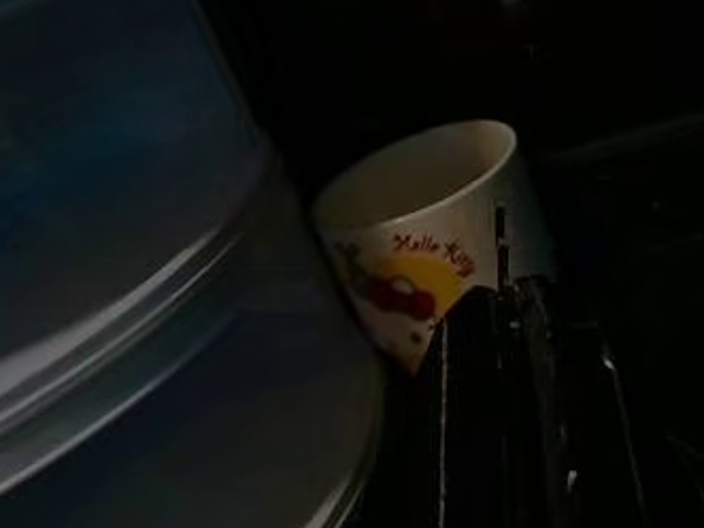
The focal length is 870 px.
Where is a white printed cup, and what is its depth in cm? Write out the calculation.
Location: (422, 218)
Opposite edges: (343, 287), (533, 192)
Size in pixels = √((533 - 343)² + (287 - 192)²) = 212 px
Actual size ≈ 8.3 cm
Depth = focal length · actual size / size in pixels = 870 · 8.3 / 212 = 34.1 cm
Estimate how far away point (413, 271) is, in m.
0.323
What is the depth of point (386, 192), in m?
0.357
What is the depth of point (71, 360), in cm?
21.1
